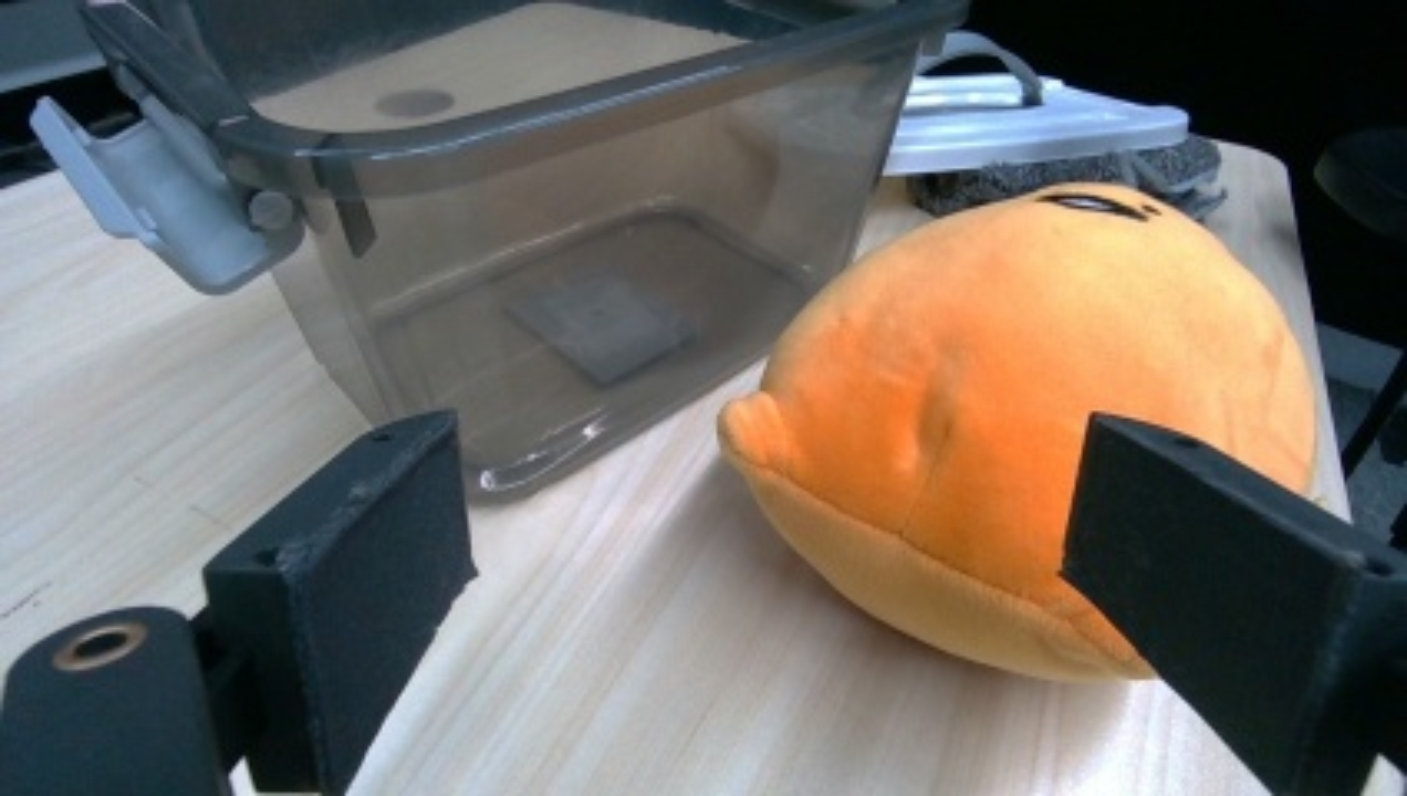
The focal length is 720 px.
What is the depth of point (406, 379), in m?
0.19
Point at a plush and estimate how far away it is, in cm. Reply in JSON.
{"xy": [1063, 306], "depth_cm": 15.1}
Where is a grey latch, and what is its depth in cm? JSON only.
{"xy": [220, 230], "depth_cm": 16.0}
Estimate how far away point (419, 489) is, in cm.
8.4
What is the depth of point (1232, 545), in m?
0.06
